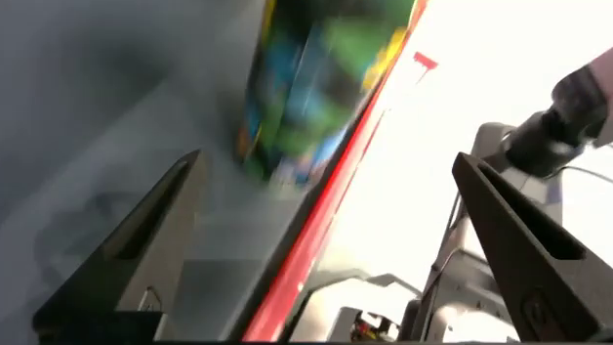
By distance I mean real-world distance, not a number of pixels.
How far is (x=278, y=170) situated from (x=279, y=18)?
0.300ft

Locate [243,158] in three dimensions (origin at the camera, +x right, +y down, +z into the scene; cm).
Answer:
(-4.2, -0.9, 21.7)

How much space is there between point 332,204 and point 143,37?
20.0 cm

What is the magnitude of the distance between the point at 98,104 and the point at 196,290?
14.6cm

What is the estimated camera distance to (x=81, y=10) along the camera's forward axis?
0.826ft

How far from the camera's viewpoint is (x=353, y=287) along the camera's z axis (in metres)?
0.97

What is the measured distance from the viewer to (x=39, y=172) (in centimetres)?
19.2

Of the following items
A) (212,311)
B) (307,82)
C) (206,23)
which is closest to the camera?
(307,82)

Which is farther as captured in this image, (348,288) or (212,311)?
(348,288)

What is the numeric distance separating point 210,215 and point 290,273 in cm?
6.3

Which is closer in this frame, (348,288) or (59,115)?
(59,115)

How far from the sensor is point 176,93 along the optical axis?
240 millimetres

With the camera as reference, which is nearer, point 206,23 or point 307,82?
point 307,82

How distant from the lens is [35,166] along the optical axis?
0.19 metres

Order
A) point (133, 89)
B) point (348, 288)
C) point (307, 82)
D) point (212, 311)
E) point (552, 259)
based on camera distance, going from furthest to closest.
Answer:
point (348, 288) → point (133, 89) → point (212, 311) → point (307, 82) → point (552, 259)

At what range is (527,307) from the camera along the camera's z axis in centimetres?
8.7

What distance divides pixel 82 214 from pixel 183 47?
150 mm

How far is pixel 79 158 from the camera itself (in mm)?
202

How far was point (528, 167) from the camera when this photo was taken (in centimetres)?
46.6

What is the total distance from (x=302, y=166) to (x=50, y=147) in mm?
159

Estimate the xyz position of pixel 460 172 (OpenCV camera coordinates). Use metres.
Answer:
(0.059, 0.000, 0.123)

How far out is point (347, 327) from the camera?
93.0cm

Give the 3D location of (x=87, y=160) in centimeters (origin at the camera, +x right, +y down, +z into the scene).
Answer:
(-13.8, -0.7, 20.2)
